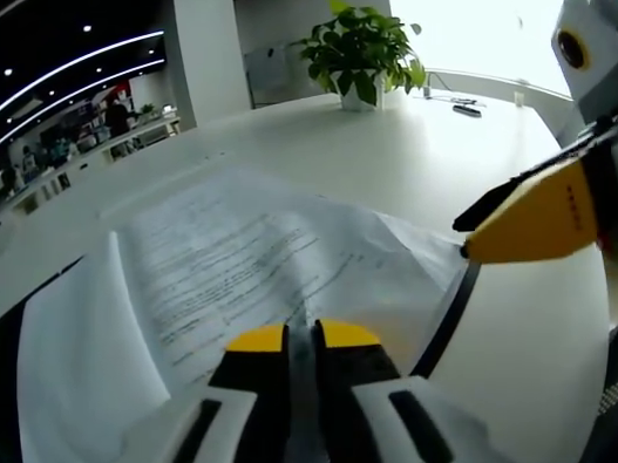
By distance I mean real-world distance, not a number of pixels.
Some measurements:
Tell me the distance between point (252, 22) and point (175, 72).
about 5.0 feet
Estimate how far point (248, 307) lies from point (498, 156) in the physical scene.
about 1.4 feet
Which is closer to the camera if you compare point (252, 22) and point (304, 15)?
point (304, 15)
